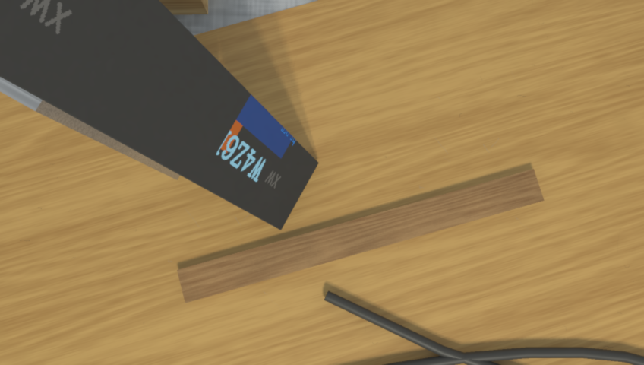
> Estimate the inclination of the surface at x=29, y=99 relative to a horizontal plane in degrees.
around 0 degrees
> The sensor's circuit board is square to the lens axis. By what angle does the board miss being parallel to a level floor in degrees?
around 7 degrees
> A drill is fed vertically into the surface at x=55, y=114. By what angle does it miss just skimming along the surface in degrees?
around 0 degrees
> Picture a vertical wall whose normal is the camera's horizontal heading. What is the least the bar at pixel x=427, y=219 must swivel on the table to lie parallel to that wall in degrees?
around 16 degrees
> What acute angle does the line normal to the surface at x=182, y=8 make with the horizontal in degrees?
around 0 degrees
